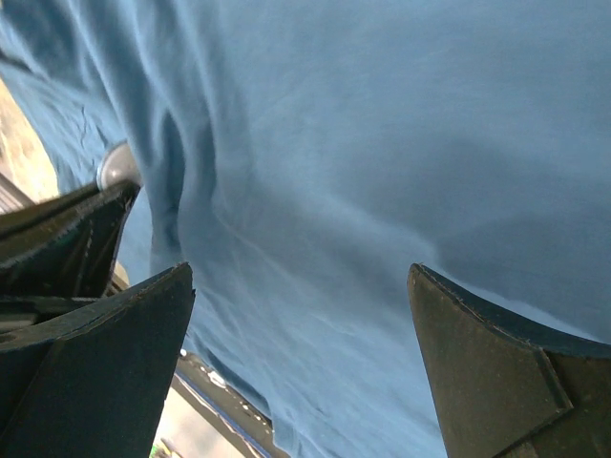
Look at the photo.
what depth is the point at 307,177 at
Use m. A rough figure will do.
Estimated at 0.18 metres.
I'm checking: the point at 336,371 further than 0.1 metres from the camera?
Yep.
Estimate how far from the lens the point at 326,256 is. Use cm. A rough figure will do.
Looks like 20 centimetres.
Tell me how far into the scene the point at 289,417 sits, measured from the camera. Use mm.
Roughly 308 millimetres from the viewpoint.
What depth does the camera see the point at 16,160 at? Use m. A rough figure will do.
It's roughly 0.47 metres from the lens.
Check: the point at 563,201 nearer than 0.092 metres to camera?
Nope.
